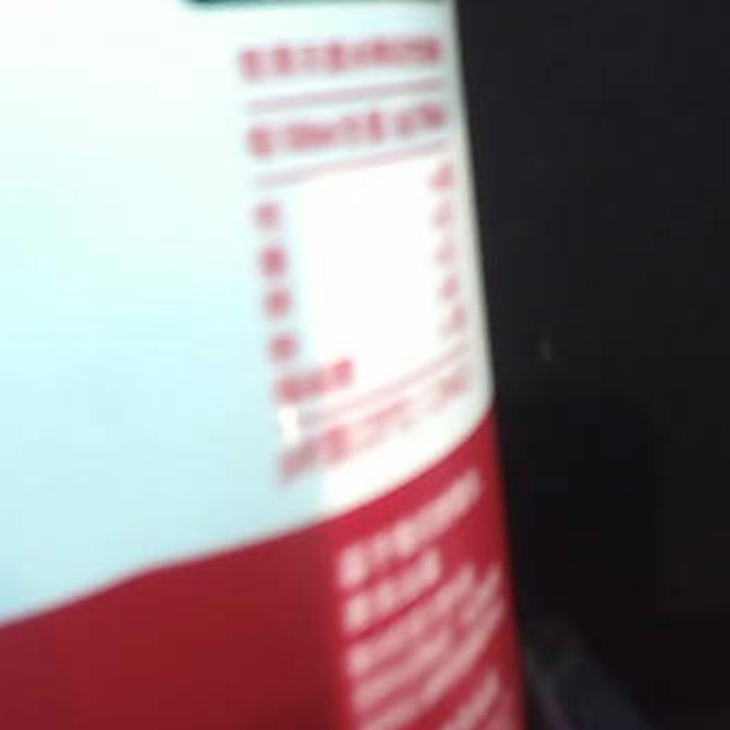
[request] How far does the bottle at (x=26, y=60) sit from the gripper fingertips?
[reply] Around 2.3in, I'd say.
